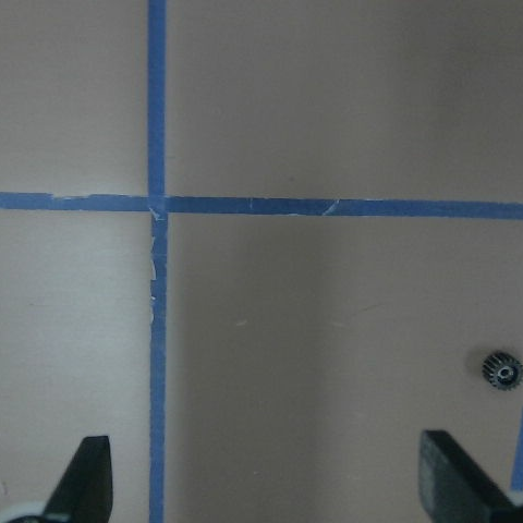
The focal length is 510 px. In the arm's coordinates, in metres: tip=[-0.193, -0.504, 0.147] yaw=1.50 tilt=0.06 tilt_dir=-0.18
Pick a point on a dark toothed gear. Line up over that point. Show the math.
Dark toothed gear: pixel (503, 371)
Where the gripper would land: (245, 313)
Error right in the picture ≈ 0.162 m
Error up in the picture ≈ -0.041 m
Picture right, in the arm's axes = (cos(yaw), sin(yaw)) = (cos(1.50), sin(1.50)) = (0.071, 0.997)
Picture up, in the arm's axes = (-sin(yaw), cos(yaw)) = (-0.997, 0.071)
Move = error right × picture right + error up × picture up = 0.162 × (0.071, 0.997) + (-0.041) × (-0.997, 0.071) = (0.052, 0.159) m
New position = tip + move = (-0.193, -0.504) + (0.052, 0.159) = (-0.141, -0.345) m
Distance to move = √(0.052² + 0.159²) = 0.167 m
Lined up before the move (within 0.02 m)? 0.167 ≥ 0.02, so no
